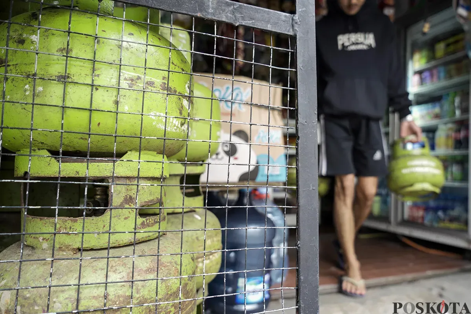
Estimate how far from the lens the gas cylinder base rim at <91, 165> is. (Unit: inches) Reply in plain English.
The depth is 23.2 inches.
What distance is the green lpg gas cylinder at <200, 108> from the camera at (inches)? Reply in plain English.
32.9 inches.
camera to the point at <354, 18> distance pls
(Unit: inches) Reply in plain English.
The point at <354, 18> sits about 49.0 inches away.
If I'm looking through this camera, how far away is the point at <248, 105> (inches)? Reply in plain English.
Looks like 41.3 inches.
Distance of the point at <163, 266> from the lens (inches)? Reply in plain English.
It's about 24.2 inches away.
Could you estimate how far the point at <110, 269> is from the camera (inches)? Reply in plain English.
Somewhere near 23.0 inches.
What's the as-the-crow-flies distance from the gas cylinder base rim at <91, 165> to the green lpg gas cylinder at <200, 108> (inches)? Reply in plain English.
12.2 inches
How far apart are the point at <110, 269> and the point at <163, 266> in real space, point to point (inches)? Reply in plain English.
Approximately 3.2 inches.
